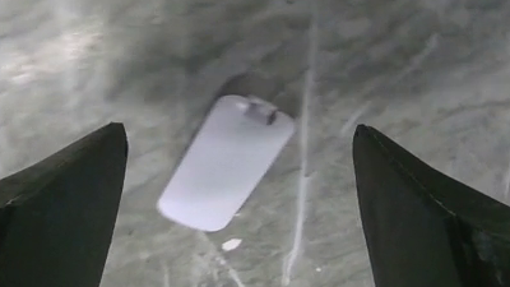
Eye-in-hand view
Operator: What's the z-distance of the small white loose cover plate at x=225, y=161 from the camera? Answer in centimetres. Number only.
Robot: 16.9
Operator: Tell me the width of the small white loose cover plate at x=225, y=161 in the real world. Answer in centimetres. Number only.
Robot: 2.7
